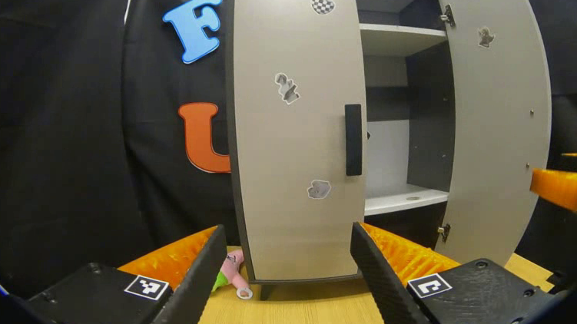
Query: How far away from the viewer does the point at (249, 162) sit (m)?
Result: about 0.449m
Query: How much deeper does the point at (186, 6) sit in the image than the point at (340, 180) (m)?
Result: about 0.296m
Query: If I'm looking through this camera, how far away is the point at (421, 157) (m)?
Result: about 0.658m
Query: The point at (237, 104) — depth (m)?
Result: about 0.419m
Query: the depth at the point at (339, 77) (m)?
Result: about 0.414m
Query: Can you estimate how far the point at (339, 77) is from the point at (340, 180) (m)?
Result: about 0.220m
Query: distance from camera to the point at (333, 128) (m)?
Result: about 0.437m
